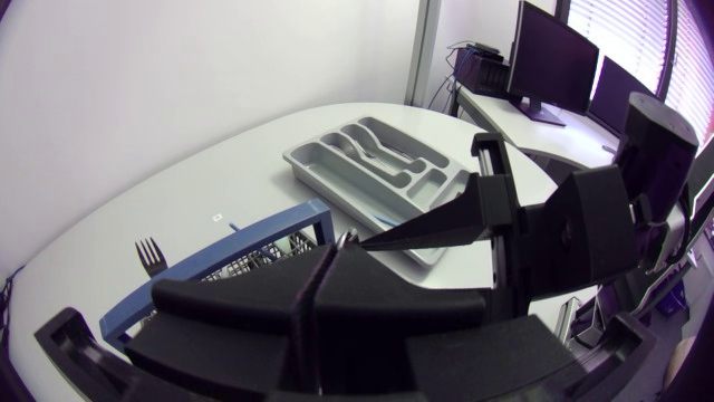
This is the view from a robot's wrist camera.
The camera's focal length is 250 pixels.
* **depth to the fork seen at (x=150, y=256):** 181 millimetres.
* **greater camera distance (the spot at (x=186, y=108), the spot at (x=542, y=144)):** The spot at (x=542, y=144).
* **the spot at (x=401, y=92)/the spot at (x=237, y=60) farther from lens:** The spot at (x=401, y=92).
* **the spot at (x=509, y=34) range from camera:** 1397 millimetres.
